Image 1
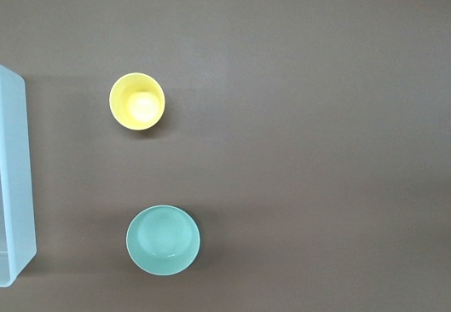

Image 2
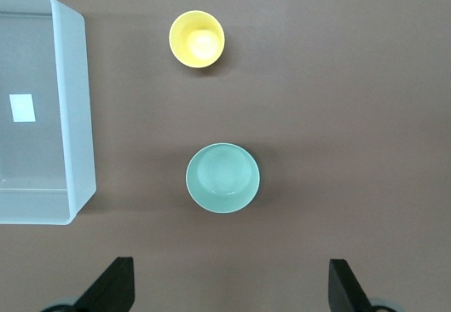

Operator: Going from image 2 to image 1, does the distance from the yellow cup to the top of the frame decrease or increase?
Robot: Increase
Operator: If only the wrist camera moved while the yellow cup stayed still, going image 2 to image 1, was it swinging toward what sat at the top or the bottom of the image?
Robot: The top
